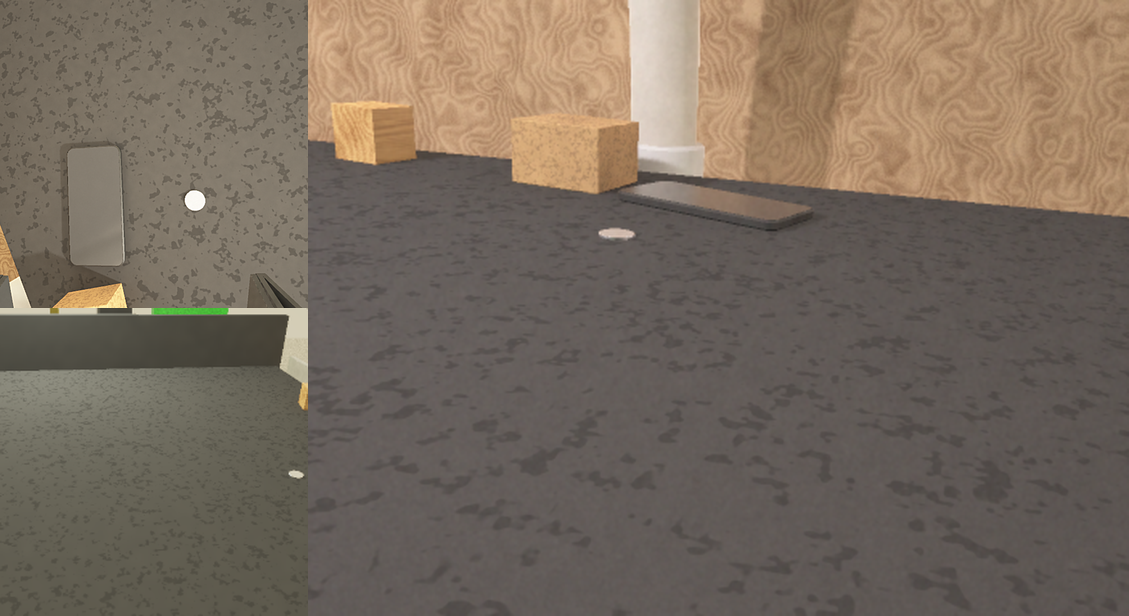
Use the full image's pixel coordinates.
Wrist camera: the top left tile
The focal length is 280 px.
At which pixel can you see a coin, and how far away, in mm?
[194, 200], 338 mm

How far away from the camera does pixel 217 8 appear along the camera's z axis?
1.137 ft

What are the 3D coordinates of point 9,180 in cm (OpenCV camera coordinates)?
(-20.2, 3.8, 38.3)

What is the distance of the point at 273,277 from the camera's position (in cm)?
32.1

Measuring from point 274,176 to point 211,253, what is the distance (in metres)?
0.119

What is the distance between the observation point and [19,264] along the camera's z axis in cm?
37.4

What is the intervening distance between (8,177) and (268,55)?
0.377 m

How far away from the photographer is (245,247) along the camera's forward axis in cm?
32.8

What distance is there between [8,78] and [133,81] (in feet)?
0.608

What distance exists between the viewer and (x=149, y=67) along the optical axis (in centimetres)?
35.7

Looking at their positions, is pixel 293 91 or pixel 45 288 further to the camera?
pixel 45 288

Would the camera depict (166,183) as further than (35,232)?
No

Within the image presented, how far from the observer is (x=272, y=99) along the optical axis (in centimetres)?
33.1

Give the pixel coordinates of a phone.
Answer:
(96, 206)

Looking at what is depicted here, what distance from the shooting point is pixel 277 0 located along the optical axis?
0.335 m

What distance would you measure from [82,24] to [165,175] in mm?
235

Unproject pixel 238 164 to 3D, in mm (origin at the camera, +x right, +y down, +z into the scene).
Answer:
(102, 12, 334)

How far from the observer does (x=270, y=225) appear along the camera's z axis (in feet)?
1.065
